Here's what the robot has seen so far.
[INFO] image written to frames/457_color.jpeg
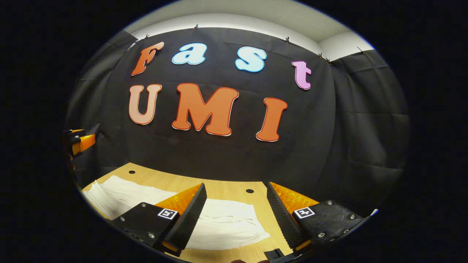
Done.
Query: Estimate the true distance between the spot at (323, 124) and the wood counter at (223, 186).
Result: 98.9 cm.
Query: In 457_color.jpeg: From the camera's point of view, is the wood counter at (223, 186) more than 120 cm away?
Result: No.
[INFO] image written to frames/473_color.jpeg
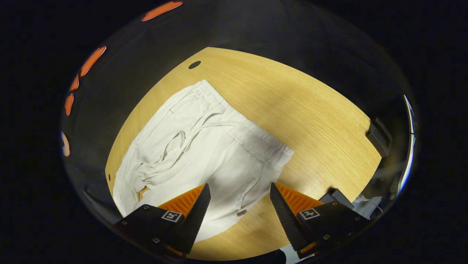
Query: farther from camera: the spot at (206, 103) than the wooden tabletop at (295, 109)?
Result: Yes.
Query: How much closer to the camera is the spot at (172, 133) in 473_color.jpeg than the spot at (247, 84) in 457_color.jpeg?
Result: 42.2 cm.
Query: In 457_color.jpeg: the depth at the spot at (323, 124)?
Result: 80.3 cm.
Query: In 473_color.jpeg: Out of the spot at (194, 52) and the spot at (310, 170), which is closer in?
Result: The spot at (310, 170).
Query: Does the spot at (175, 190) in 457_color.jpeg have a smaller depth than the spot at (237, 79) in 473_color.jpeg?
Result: No.
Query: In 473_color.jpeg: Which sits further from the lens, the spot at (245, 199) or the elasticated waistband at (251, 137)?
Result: The elasticated waistband at (251, 137).
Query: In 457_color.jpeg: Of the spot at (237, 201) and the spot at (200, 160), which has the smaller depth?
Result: The spot at (237, 201).
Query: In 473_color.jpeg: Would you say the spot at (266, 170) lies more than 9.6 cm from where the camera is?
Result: Yes.
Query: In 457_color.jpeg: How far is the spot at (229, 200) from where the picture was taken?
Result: 54.9 cm.
